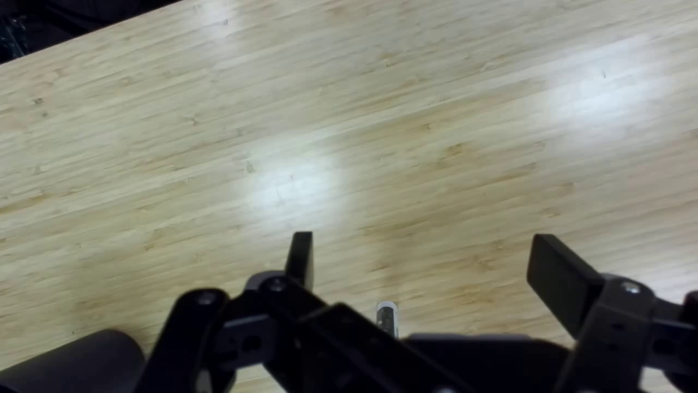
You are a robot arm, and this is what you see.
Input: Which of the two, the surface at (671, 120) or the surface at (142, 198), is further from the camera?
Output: surface at (142, 198)
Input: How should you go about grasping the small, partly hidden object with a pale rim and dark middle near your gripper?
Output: Get a clearer view, then grip gently.
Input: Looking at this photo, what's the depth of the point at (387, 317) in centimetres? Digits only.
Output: 31
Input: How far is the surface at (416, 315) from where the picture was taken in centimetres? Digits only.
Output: 34
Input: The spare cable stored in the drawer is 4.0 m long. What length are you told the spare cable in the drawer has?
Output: 4.0 m
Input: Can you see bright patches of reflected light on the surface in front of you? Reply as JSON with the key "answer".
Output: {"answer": "yes"}
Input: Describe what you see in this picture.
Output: A black gripper is held over a mostly empty, light wood-grain surface, with a dark rounded object at the lower left and a small, partly hidden object near the bottom.
